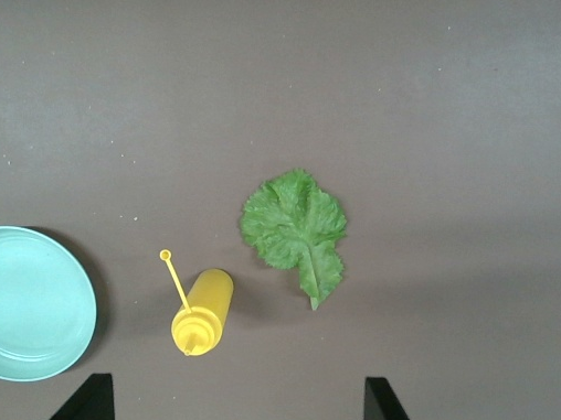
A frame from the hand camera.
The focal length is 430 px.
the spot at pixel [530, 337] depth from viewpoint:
54.9 centimeters
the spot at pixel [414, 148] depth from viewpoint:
51.7 centimeters
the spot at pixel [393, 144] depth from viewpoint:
51.6 centimeters
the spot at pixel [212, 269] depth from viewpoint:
53.0 centimeters
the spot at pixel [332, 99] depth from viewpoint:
50.8 centimeters
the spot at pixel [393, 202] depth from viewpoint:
52.5 centimeters
